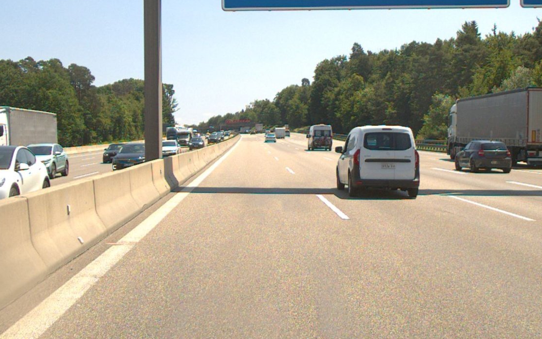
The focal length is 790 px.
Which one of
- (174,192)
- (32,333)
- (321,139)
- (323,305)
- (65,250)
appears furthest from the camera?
(321,139)

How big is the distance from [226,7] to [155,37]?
241 cm

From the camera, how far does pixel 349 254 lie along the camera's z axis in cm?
1037

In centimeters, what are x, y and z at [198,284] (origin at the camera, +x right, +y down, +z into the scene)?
(-74, 112, 813)

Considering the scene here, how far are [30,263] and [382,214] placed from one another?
8.85 meters

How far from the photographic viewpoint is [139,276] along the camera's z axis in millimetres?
8543

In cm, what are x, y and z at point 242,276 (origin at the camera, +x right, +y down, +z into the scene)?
(-31, 111, 862)

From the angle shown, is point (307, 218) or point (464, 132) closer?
point (307, 218)

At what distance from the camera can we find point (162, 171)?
68.1 ft

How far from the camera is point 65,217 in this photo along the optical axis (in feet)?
32.8

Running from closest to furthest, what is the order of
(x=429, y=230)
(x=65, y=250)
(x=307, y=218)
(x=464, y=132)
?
(x=65, y=250), (x=429, y=230), (x=307, y=218), (x=464, y=132)

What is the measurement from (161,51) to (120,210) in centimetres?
1224

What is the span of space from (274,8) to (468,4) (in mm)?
6055

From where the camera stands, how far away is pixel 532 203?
18.5 m

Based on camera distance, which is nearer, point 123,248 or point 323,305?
point 323,305

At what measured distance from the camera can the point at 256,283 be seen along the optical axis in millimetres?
8221

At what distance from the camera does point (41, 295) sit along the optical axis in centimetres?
751

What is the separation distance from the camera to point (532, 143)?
3978 centimetres

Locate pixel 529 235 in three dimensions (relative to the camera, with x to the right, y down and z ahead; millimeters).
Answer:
(4038, 976, 12403)

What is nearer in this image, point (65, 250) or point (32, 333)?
point (32, 333)

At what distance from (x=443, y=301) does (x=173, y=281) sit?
282 centimetres

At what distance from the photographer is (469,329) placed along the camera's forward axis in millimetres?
6273

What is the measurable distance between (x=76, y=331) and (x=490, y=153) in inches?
1177
